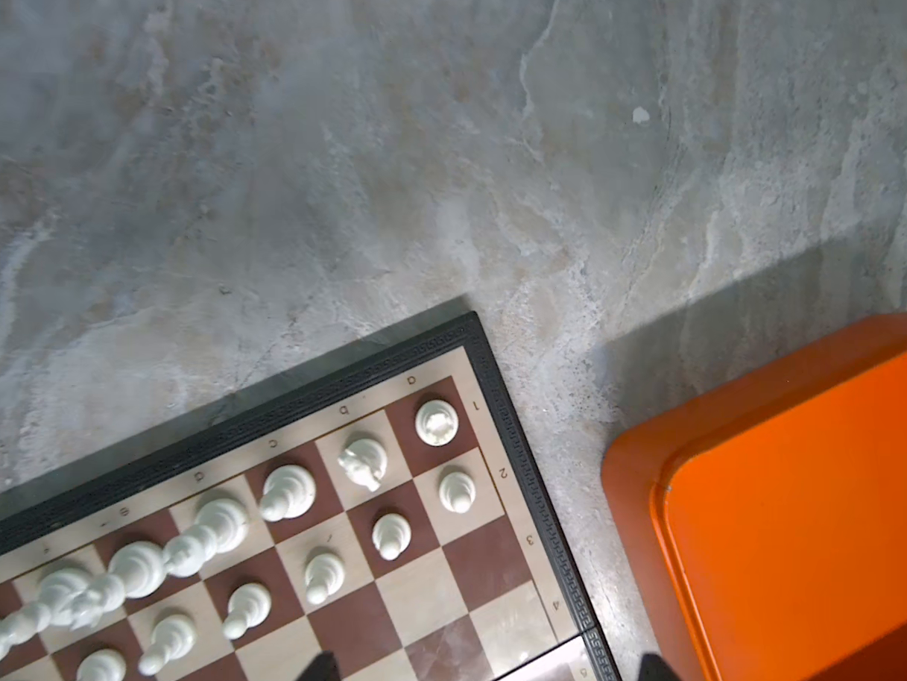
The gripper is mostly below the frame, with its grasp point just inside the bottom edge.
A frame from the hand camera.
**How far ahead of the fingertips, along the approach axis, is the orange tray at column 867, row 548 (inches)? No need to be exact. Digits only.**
5

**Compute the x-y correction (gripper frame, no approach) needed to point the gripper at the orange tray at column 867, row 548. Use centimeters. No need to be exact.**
right: 20, then down: 10

